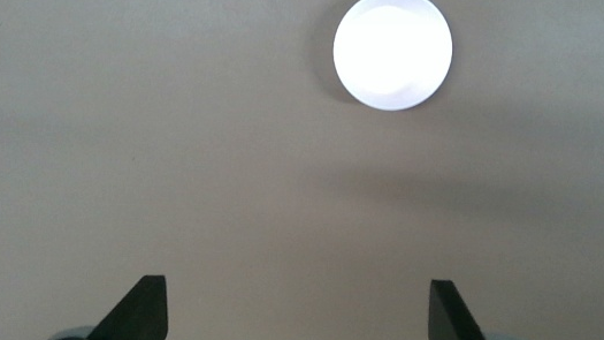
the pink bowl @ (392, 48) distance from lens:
47.5 cm
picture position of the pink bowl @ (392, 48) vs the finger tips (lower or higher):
higher
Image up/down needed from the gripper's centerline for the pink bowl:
up
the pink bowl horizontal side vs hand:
right
